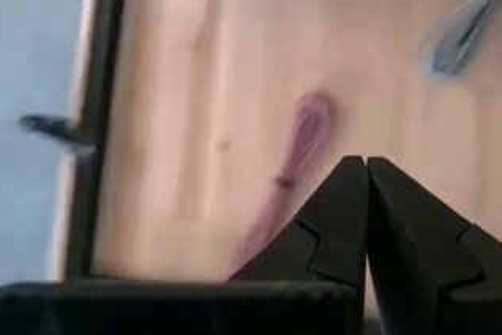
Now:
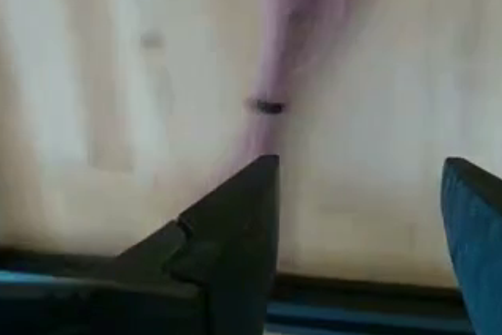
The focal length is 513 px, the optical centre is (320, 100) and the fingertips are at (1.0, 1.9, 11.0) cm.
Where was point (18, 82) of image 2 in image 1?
[145, 168]
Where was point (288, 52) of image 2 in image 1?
[297, 152]
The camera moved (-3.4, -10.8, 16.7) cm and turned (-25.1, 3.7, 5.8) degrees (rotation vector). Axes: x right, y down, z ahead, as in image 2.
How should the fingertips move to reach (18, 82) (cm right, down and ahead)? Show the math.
In image 1: (145, 168)
Lens distortion: small
Without the rotation = (145, 168) rotated by (25.1, -3.7, -5.8) degrees = (97, -42)
Parallax in y = -42 − 82 = -124 px
Pixels from centre = -42 − 100 = -142 px
Depth = (focal length × move down − pixels from centre × move ahead) ÷ parallax = (513 × (-10.8) − (-142) × 16.7) ÷ (-124) = (-5540.4 − (-2371.4)) ÷ (-124) = -3169 ÷ (-124) = 25.6 cm
Right of the camera ≈ -15.3 cm
Down from the camera ≈ -0.9 cm
From the fingertips = (right, down, depth) − fingertips = (-15.3, -0.9, 25.6) − (1.0, 1.9, 11.0) = (-16.3, -2.8, 14.6) cm
Between the fingers? no
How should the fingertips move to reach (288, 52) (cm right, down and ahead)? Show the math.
In image 1: (297, 152)
Lens distortion: small
Without the rotation = (297, 152) rotated by (25.1, -3.7, -5.8) degrees = (255, -76)
Parallax in y = -76 − 52 = -128 px
Pixels from centre = -76 − 100 = -176 px
Depth = (focal length × move down − pixels from centre × move ahead) ÷ parallax = (513 × (-10.8) − (-176) × 16.7) ÷ (-128) = (-5540.4 − (-2939.2)) ÷ (-128) = -2601.2 ÷ (-128) = 20.3 cm
Right of the camera = (x − centre x) × depth ÷ focal length = (288 − 320) × 20.3 ÷ 513 = -1.3 cm
Down from the camera = (y − centre y) × depth ÷ focal length = (52 − 100) × 20.3 ÷ 513 = -1.9 cm
From the fingertips = (right, down, depth) − fingertips = (-1.3, -1.9, 20.3) − (1.0, 1.9, 11.0) = (-2.3, -3.8, 9.3) cm
Between the fingers? no
